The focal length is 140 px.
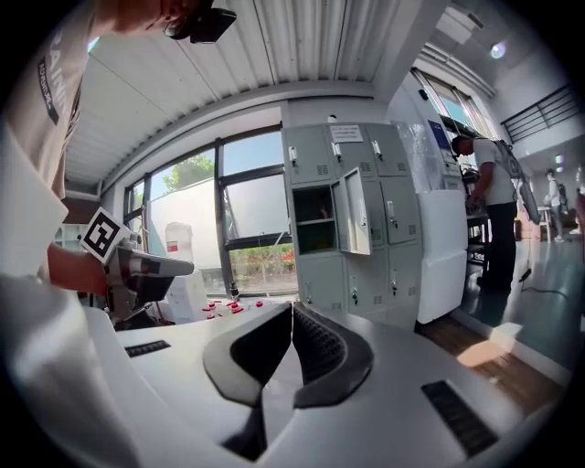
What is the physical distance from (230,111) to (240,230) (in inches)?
60.18

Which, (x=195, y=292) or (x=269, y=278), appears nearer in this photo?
(x=195, y=292)

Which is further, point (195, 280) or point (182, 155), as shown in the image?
point (182, 155)

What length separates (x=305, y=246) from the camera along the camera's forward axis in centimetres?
121.4

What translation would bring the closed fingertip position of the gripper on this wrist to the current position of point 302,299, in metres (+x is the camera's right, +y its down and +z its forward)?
(0.063, 0.363, 0.722)

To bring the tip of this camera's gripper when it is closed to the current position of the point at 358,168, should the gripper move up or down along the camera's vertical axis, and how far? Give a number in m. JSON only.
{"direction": "up", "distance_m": 0.362}

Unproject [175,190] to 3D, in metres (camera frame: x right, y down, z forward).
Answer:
(-1.861, -0.690, 1.752)

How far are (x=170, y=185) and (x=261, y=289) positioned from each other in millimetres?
2225

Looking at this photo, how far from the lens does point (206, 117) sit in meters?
1.265

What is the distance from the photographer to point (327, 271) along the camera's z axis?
0.817 m

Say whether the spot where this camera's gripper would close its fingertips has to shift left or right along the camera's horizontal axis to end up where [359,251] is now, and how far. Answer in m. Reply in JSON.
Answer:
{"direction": "right", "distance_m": 0.343}

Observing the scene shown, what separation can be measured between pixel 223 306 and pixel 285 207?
4.193 feet

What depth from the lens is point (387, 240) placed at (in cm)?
78.8

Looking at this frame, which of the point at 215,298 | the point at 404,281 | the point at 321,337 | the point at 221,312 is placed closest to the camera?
the point at 321,337

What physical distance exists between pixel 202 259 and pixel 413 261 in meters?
2.291

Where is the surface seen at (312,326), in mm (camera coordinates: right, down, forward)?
(12, 60, 79)

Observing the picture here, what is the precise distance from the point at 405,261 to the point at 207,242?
2.125 m

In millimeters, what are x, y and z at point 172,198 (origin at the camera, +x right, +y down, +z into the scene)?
(-1935, -564, 1760)

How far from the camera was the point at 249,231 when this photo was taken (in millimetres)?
1642

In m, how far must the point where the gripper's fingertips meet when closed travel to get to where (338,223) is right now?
0.766

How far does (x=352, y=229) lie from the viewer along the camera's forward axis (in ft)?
2.244

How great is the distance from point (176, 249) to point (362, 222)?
1517 millimetres

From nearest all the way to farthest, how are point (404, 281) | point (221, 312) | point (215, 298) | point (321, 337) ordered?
1. point (321, 337)
2. point (404, 281)
3. point (221, 312)
4. point (215, 298)

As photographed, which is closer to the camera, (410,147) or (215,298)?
(410,147)

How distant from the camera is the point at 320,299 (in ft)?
2.692

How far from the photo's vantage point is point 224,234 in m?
1.612

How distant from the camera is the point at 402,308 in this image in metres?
0.772
